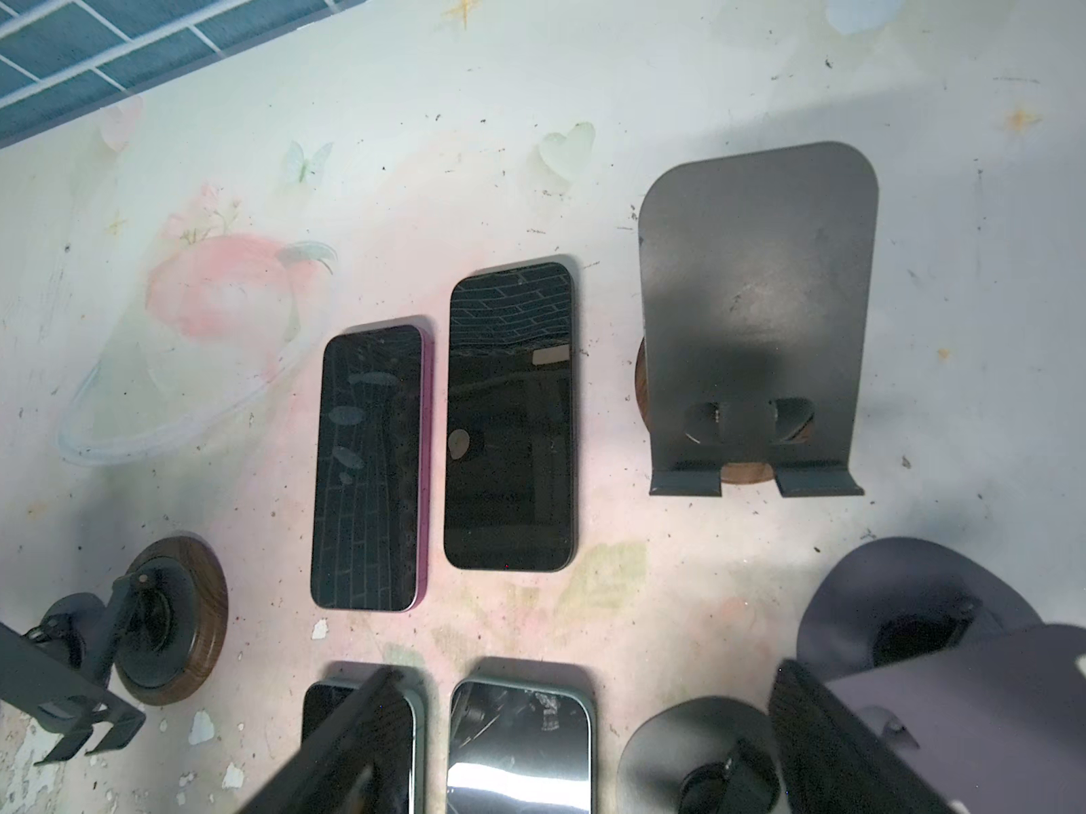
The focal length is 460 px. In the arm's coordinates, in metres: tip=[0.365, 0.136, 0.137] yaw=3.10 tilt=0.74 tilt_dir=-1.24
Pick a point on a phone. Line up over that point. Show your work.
Phone: pixel (508, 513)
Going straight down, the gripper lands at: (660, 602)
Error right in the image ≈ -0.074 m
Error up in the image ≈ 0.038 m
Image right, in the arm's axes = (cos(yaw), sin(yaw)) = (cos(3.10), sin(3.10)) = (-0.999, 0.042)
Image up, in the arm's axes = (-sin(yaw), cos(yaw)) = (-0.042, -0.999)
Move = error right × image right + error up × image up = -0.074 × (-0.999, 0.042) + 0.038 × (-0.042, -0.999) = (0.072, -0.041) m
Goal = tip + move = (0.365, 0.136) + (0.072, -0.041) = (0.437, 0.095) m
Distance to move = √(0.072² + (-0.041)²) = 0.083 m
Lined up before the move (within 0.02 m)? 0.083 ≥ 0.02, so no
